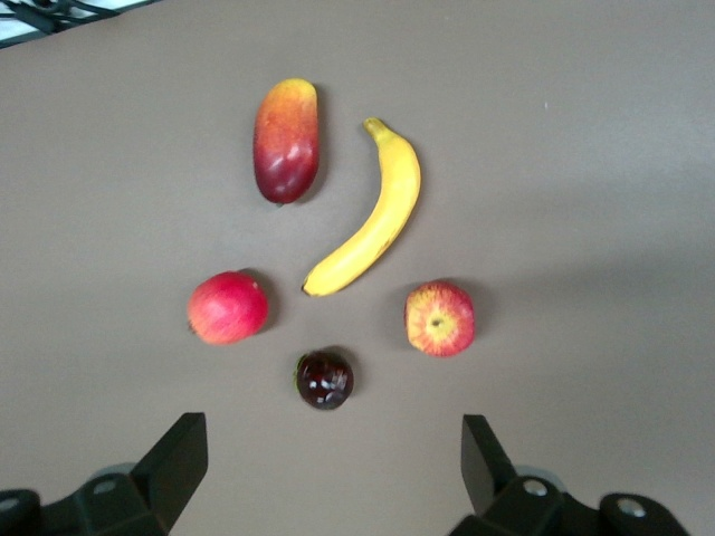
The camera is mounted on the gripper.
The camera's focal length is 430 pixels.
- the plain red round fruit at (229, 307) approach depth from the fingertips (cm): 26.6
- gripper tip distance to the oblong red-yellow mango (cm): 31.0
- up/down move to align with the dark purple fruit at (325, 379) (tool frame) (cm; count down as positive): 6.8
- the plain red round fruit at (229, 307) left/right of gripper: left
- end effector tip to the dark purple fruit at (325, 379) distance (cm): 27.6
